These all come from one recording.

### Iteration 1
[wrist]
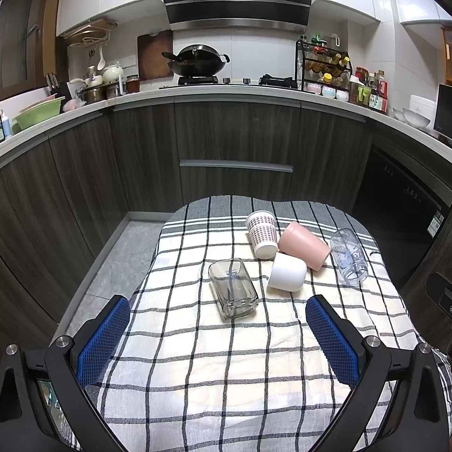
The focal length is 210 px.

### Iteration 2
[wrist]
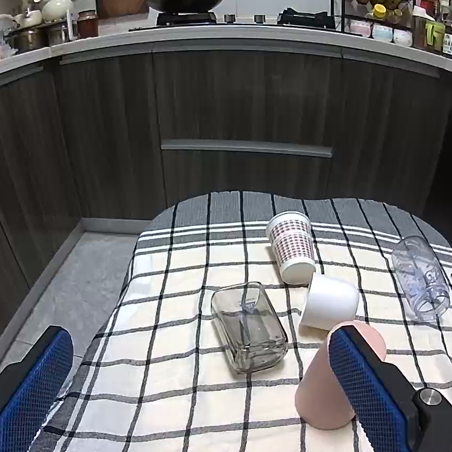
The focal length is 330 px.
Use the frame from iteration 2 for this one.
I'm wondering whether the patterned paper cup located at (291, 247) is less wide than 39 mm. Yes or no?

no

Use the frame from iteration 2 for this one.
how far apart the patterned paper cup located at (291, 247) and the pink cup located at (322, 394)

About 227 mm.

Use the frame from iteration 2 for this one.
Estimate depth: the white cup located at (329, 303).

Depth: 355 mm.

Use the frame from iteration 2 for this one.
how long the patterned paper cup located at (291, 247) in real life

Approximately 113 mm.

